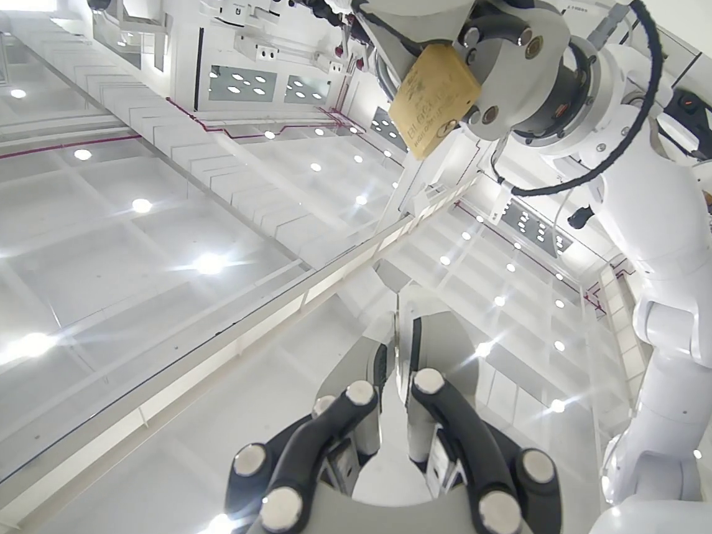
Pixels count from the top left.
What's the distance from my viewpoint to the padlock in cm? About 13.2 centimetres
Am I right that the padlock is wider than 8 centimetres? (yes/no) No
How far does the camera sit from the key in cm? About 11.7 centimetres
